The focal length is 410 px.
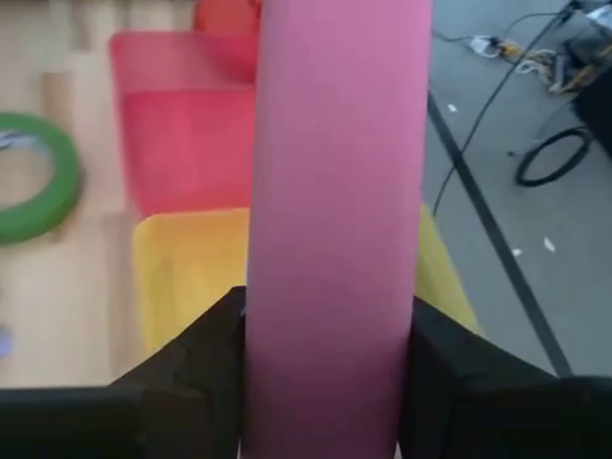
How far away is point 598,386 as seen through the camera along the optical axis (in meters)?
0.04

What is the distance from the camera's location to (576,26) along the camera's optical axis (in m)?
2.57

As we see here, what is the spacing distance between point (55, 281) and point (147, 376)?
1.043 ft

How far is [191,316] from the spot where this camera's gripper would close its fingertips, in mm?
254

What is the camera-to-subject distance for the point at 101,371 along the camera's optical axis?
0.980 ft

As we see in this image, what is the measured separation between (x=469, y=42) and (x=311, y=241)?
252.0 centimetres

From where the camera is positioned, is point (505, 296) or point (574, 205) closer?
point (505, 296)

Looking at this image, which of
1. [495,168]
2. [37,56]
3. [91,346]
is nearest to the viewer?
[91,346]

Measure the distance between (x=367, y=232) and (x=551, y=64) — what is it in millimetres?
2759

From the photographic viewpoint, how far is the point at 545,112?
6.970 ft

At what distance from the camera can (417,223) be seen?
78mm

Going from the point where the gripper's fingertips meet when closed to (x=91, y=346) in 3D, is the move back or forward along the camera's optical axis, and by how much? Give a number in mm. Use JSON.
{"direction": "forward", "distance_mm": 195}

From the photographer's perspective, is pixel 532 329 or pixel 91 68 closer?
pixel 91 68

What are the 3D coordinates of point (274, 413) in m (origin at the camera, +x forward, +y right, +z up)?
(0.076, -0.006, -0.034)

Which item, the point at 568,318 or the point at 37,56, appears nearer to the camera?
the point at 37,56

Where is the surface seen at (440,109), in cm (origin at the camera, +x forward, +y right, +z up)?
(190.9, 59.8, 54.1)

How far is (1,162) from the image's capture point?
346 millimetres

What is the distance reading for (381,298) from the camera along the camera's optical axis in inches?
2.96

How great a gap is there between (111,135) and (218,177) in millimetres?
114

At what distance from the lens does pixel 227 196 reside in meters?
0.40

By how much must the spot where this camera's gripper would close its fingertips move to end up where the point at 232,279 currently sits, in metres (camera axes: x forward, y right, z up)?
(0.254, -0.067, -0.025)

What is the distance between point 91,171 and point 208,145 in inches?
4.64

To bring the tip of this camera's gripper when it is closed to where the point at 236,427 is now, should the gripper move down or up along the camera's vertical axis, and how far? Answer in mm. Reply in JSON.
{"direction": "down", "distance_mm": 20}

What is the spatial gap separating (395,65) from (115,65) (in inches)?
14.81

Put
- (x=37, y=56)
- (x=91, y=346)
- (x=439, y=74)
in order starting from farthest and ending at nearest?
(x=439, y=74) → (x=37, y=56) → (x=91, y=346)

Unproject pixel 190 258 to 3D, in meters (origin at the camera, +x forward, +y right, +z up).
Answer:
(0.358, -0.103, -0.025)

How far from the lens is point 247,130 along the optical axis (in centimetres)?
44.9
